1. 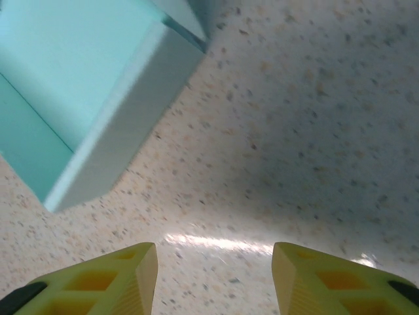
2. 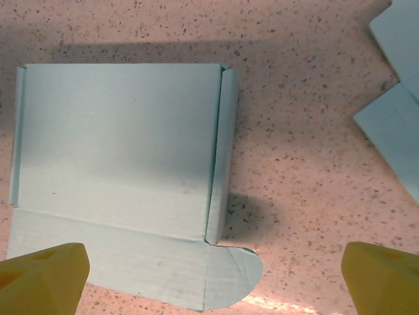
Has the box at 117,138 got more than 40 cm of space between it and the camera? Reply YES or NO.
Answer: NO
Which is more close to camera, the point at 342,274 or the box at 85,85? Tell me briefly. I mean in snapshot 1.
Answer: The nearer one is the point at 342,274.
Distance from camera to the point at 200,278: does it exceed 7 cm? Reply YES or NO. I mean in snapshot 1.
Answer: YES
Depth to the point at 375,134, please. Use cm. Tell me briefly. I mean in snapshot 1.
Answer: Approximately 10.6 cm.
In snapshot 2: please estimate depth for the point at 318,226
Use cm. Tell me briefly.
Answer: 17.1 cm from the camera.
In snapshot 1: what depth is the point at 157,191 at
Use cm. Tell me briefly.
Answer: I'd estimate 14.7 cm.
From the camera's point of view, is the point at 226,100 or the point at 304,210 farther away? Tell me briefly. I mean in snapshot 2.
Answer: The farther one is the point at 304,210.
